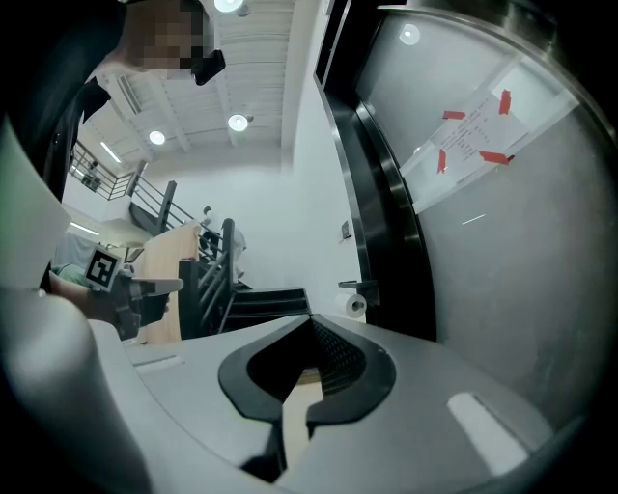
pixel (354, 251) depth value (metres) = 0.89
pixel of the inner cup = not found
nearest to cam (the roll|pixel (334, 163)) = roll
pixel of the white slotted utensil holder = white slotted utensil holder not visible
